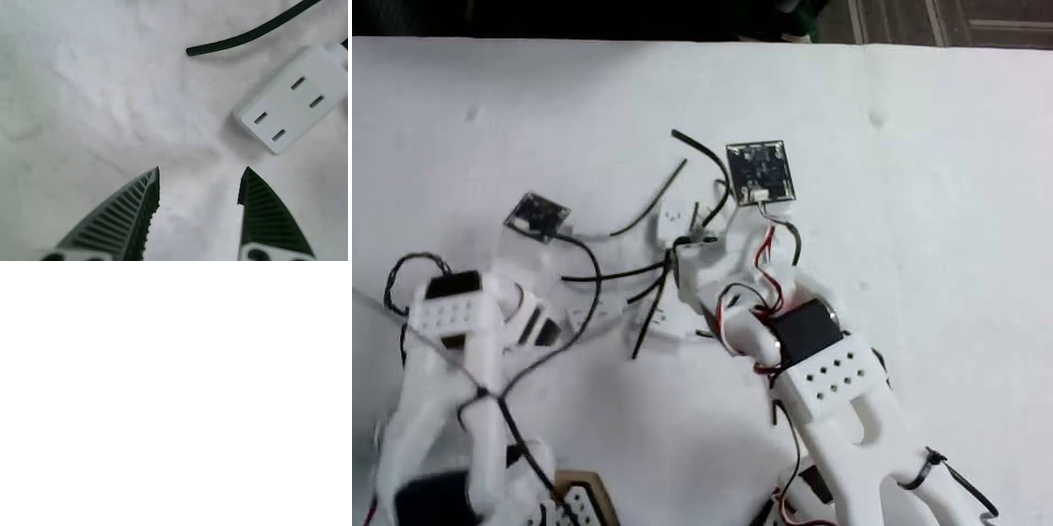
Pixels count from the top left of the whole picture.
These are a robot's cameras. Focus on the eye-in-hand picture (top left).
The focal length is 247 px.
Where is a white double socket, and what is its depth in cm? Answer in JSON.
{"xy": [294, 106], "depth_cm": 12.1}
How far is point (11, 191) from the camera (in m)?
0.16
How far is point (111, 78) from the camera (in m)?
0.13
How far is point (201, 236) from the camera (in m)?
0.15
